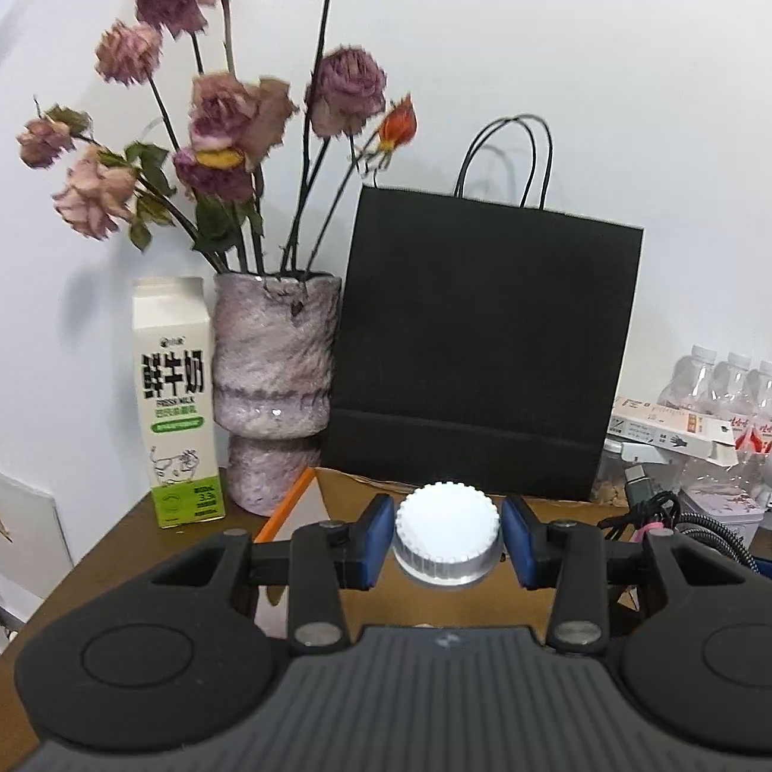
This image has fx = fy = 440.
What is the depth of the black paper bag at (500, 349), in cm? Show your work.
Physical size ≈ 25.0 cm
Endpoints: (339, 326), (620, 367)
Size in the image = √((620 - 339)² + (367 - 326)²) = 284 px
Depth = focal length × physical size / size in the image = 440 × 25.0 / 284 = 38.7 cm
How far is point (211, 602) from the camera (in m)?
0.062
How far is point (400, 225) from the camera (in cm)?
35.8
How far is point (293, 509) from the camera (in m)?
0.333
